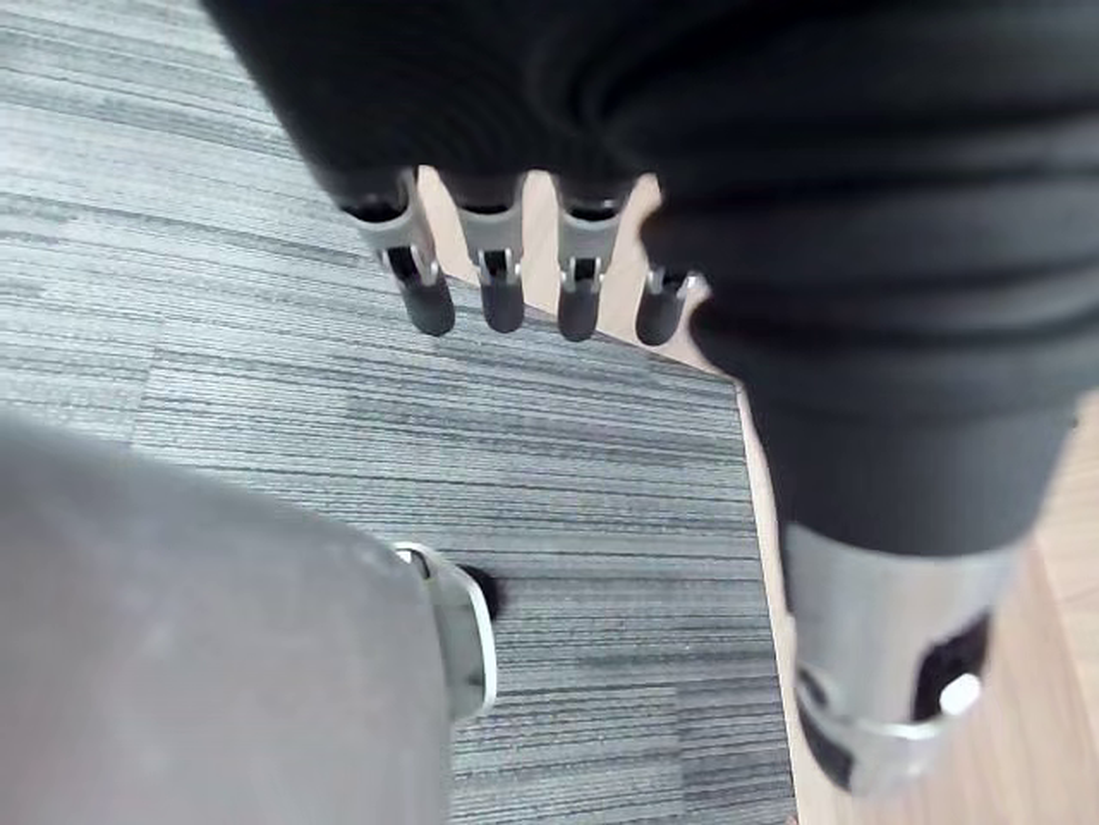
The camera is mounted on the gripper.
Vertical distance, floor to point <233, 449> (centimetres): 0
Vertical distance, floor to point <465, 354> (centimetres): 0
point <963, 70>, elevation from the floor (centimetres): 47
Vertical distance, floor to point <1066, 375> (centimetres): 46
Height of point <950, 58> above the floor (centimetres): 47
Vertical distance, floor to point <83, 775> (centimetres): 39
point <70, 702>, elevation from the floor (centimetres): 40
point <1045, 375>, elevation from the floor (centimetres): 46
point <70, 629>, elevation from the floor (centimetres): 40
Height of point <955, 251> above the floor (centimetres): 46
